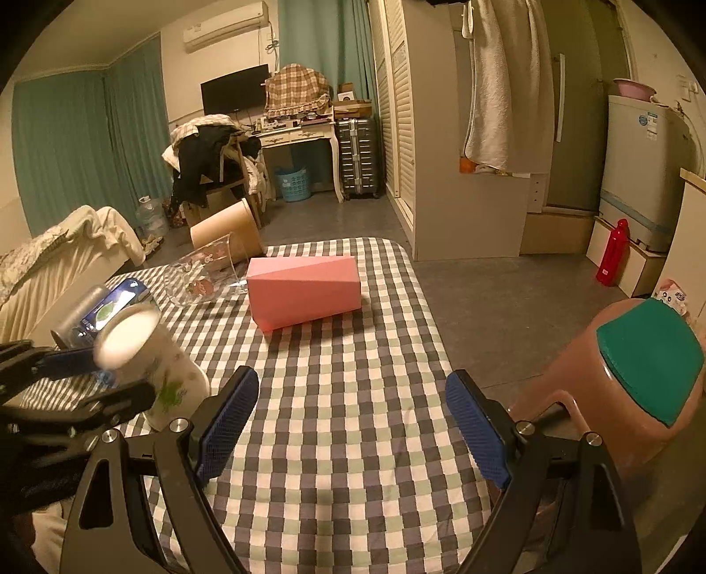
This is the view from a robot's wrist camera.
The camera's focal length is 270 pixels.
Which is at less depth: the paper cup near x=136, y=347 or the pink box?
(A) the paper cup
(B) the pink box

(A) the paper cup

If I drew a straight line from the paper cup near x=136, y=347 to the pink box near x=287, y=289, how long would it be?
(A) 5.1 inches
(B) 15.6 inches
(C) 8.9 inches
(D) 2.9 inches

(A) 5.1 inches

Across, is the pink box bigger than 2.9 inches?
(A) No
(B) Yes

(A) No

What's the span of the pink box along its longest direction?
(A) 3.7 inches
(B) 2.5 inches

(A) 3.7 inches

